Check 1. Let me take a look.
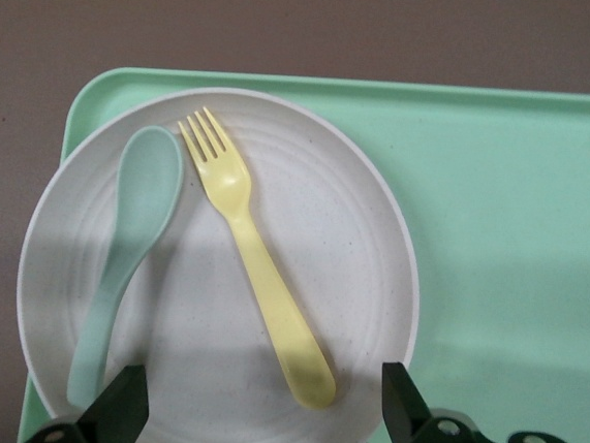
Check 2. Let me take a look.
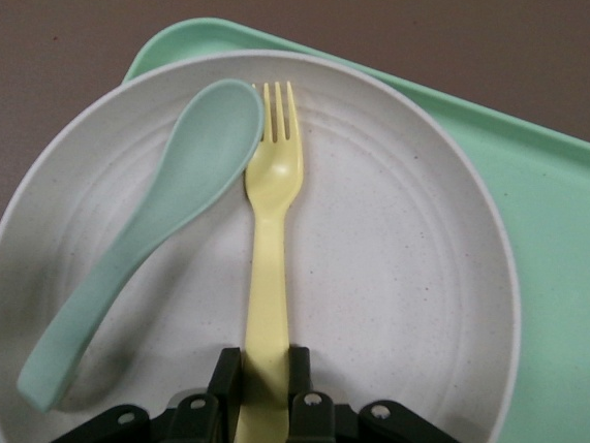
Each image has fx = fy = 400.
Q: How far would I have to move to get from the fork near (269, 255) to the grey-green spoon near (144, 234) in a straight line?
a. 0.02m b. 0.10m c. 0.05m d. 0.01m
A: c. 0.05m
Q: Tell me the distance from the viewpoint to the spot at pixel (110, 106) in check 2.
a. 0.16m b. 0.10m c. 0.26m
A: a. 0.16m
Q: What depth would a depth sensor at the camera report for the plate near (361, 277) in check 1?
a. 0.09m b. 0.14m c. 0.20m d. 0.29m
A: c. 0.20m
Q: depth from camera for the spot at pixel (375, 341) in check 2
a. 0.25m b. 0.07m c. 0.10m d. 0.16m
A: d. 0.16m
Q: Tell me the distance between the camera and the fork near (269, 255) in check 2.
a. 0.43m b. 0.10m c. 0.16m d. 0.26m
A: c. 0.16m
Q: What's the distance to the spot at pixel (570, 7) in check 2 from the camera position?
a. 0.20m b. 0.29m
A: a. 0.20m
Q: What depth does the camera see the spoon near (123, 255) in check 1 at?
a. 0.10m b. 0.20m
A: b. 0.20m
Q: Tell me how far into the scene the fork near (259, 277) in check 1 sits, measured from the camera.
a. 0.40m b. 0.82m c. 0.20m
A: c. 0.20m
